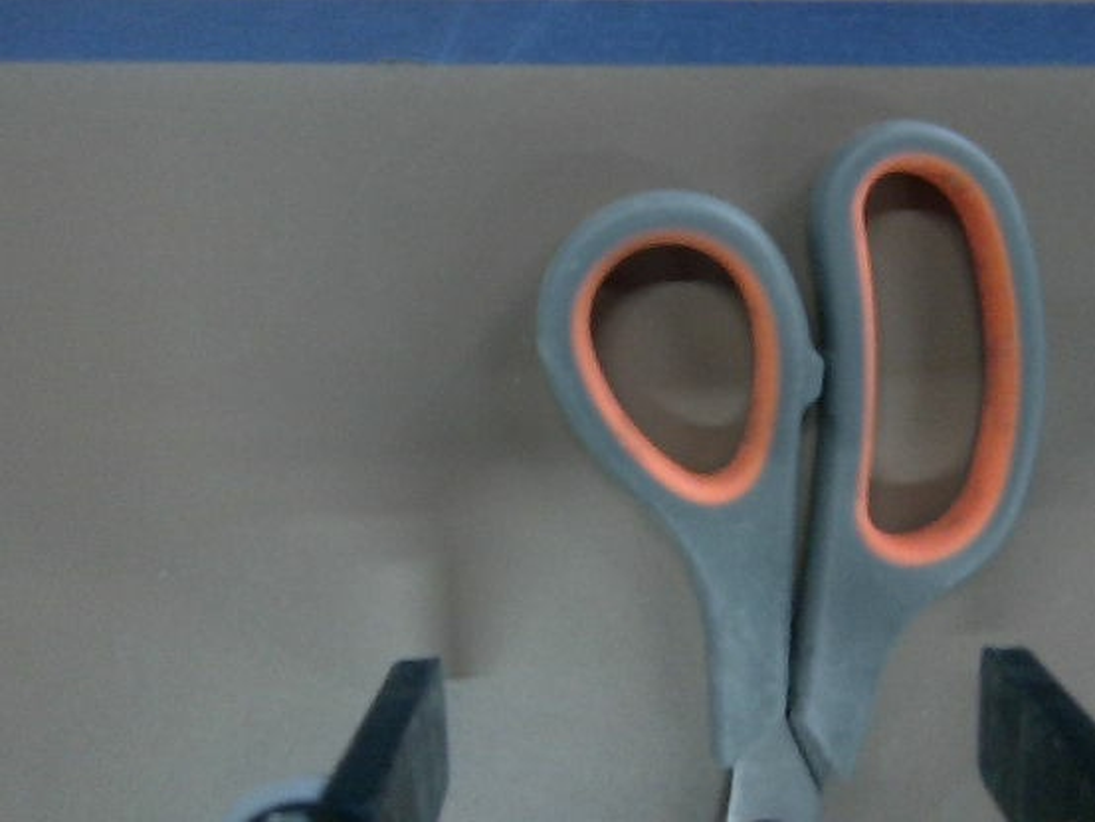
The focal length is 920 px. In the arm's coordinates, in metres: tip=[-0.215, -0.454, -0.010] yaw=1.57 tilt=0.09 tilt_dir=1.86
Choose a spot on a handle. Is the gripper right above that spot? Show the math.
Handle: pixel (874, 575)
Where the gripper would land: (706, 680)
Offset right in the image ≈ 0.025 m
Offset up in the image ≈ 0.022 m
Image right, in the arm's axes = (cos(yaw), sin(yaw)) = (cos(1.57), sin(1.57)) = (0.001, 1.000)
Image up, in the arm's axes = (-sin(yaw), cos(yaw)) = (-1.000, 0.001)
Move = offset right · image right + offset up · image up = 0.025 · (0.001, 1.000) + 0.022 · (-1.000, 0.001) = (-0.022, 0.025) m
New position = tip + move = (-0.215, -0.454) + (-0.022, 0.025) = (-0.237, -0.429) m
Distance to move = √((-0.022)² + 0.025²) = 0.033 m
Lined up (within 0.02 m)? 0.033 ≥ 0.02, so no
